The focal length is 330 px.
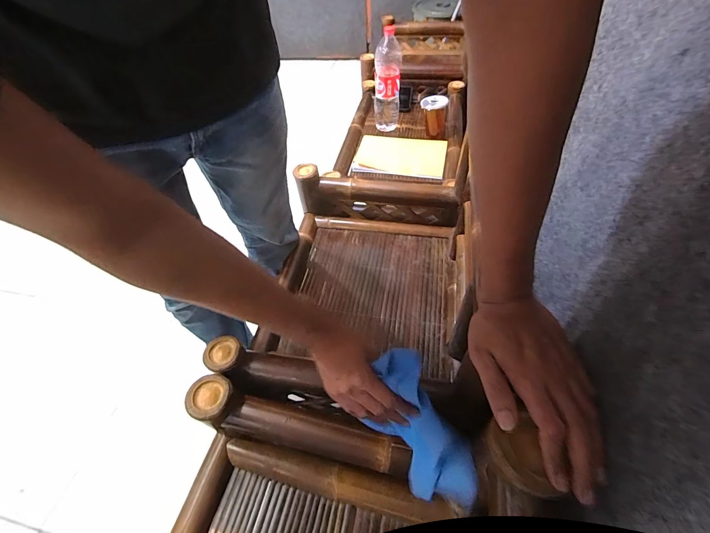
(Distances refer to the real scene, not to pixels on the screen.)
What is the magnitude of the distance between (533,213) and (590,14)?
143mm

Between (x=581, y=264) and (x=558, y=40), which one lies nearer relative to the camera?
(x=558, y=40)

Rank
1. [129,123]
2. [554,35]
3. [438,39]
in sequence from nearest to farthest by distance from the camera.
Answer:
[554,35] < [129,123] < [438,39]

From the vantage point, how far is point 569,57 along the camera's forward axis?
0.202 metres

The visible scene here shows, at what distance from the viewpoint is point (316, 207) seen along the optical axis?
3.271 feet

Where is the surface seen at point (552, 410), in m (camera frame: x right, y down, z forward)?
(0.167, 0.122, 0.280)

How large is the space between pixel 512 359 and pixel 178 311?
0.661 metres

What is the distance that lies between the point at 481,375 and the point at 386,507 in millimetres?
366

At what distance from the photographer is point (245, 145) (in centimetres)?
56.1

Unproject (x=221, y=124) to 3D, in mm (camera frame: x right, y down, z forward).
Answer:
(-205, -217, 507)

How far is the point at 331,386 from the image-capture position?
18.02 inches

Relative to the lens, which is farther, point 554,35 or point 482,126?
point 482,126

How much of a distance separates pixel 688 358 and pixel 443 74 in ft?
4.881

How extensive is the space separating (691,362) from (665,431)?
52 mm

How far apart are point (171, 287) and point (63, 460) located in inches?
43.76

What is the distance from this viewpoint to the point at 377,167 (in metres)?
1.122

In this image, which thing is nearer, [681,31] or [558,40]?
[558,40]

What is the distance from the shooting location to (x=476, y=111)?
0.254 metres

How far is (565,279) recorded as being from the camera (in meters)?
0.402

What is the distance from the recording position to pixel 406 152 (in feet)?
3.750

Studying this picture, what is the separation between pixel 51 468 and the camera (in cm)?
93.8

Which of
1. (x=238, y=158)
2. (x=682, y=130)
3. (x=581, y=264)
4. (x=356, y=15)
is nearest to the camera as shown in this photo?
(x=682, y=130)

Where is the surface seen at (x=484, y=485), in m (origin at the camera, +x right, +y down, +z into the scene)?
(0.133, 0.224, 0.339)
